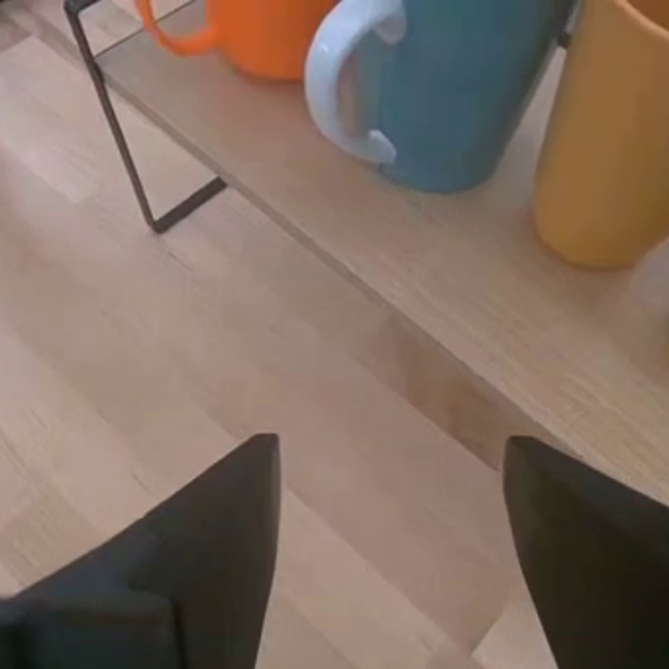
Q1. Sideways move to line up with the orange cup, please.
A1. left 5.0 cm

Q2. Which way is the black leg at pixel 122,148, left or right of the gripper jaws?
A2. left

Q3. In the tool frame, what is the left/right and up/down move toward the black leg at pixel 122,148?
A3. left 15.1 cm, up 3.4 cm

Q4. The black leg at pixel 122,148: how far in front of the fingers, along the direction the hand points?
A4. around 32.1 cm

